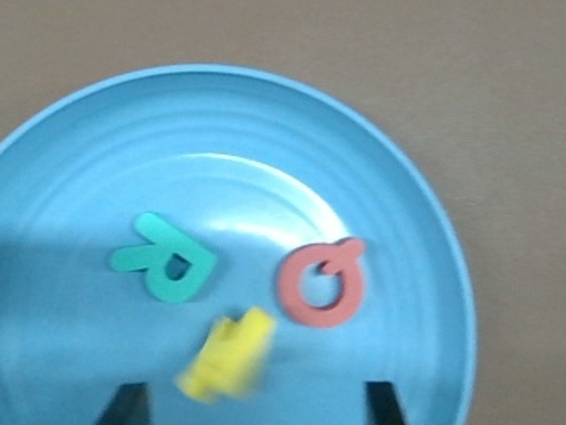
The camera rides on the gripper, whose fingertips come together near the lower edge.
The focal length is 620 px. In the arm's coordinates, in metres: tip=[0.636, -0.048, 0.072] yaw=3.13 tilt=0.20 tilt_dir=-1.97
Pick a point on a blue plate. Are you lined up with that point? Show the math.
Blue plate: pixel (26, 327)
Spot straight below the gripper: (253, 355)
Gap right in the image ≈ -0.084 m
Gap up in the image ≈ 0.012 m
Image right, in the arm's axes = (cos(yaw), sin(yaw)) = (cos(3.13), sin(3.13)) = (-1.000, 0.012)
Image up, in the arm's axes = (-sin(yaw), cos(yaw)) = (-0.012, -1.000)
Move = gap right × image right + gap up × image up = -0.084 × (-1.000, 0.012) + 0.012 × (-0.012, -1.000) = (0.084, -0.013) m
New position = tip + move = (0.636, -0.048) + (0.084, -0.013) = (0.720, -0.061) m
Distance to move = √(0.084² + (-0.013)²) = 0.085 m
Lined up (within 0.02 m)? 0.085 ≥ 0.02, so no
